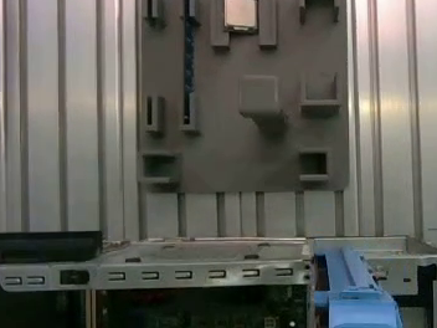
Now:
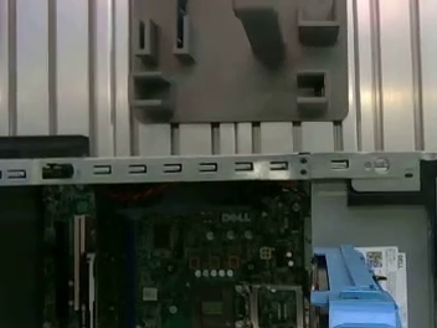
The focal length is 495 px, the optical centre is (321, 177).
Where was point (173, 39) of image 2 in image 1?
[179, 115]
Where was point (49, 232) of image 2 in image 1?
[61, 302]
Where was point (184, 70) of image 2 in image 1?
[190, 142]
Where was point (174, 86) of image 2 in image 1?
[180, 159]
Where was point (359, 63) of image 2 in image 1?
[359, 134]
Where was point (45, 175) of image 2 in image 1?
[62, 281]
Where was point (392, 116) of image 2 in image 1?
[392, 183]
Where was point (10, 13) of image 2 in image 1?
[21, 85]
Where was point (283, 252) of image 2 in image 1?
[287, 321]
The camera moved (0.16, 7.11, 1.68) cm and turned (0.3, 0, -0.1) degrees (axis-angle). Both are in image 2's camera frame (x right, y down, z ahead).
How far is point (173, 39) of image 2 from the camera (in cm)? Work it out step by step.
Match in image 1: (179, 115)
Lens distortion: small
Corrected for the turn = (179, 115) rotated by (-0.3, 0, 0.1) degrees = (179, 117)
Shift in y = 117 - 39 = 78 px
Pixels from centre = 117 - 177 = -60 px
Depth = (focal length * move down - pixels from centre * move ahead) / shift = (495 * 7.11 - (-60) * 1.68) / 78 = (3519.45 - (-100.8)) / 78 = 3620.25 / 78 = 46.4 cm
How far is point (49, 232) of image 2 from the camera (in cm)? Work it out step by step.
Match in image 1: (61, 302)
Lens distortion: small
Corrected for the turn = (61, 302) rotated by (-0.3, 0, 0.1) degrees = (60, 304)
Shift in y = 304 - 232 = 72 px
Pixels from centre = 304 - 177 = 127 px
Depth = (focal length * move down - pixels from centre * move ahead) / shift = (495 * 7.11 - 127 * 1.68) / 72 = (3519.45 - 213.36) / 72 = 3306.09 / 72 = 45.9 cm
